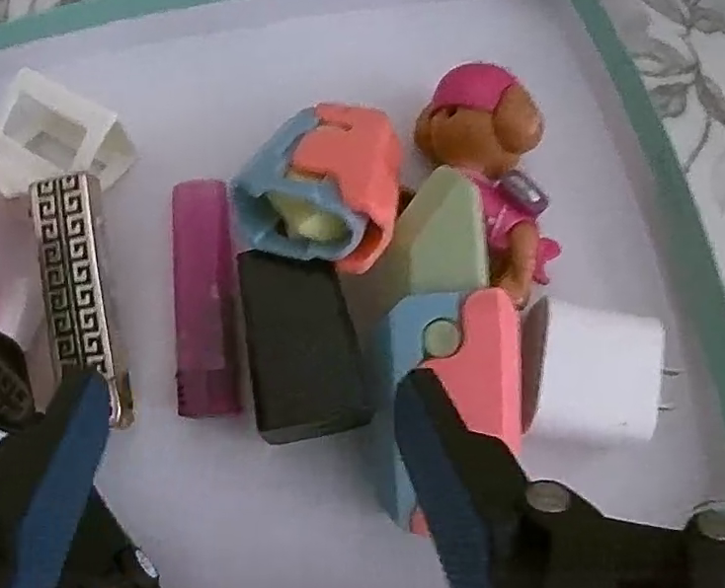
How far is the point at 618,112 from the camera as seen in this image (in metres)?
0.218

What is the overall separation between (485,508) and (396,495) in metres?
0.087

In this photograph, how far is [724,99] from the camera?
0.240 m

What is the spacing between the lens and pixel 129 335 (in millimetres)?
192

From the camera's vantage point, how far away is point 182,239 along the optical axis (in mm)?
192

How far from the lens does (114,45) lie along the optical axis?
0.722 ft

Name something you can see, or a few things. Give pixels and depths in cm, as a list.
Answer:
- white charger plug (602, 372): 17.1 cm
- teal-rimmed tray (600, 21): 21.4 cm
- pastel folding toy (333, 192): 15.4 cm
- pink hat (472, 87): 18.6 cm
- greek-key patterned bar (76, 293): 16.7 cm
- purple bar (202, 303): 18.6 cm

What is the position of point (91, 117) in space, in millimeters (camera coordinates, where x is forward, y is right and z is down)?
(181, -89, -58)

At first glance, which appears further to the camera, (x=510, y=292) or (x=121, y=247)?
(x=121, y=247)

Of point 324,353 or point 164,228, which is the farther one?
point 164,228

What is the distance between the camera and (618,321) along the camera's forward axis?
0.176 m

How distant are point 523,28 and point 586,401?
15.9 cm

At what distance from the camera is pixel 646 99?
20.1 cm

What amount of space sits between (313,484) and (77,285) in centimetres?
9.5

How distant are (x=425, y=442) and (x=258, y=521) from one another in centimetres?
9.8

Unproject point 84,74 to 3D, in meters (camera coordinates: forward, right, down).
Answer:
(0.219, -0.113, -0.090)

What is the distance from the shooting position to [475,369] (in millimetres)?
162

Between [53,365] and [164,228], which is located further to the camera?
[164,228]
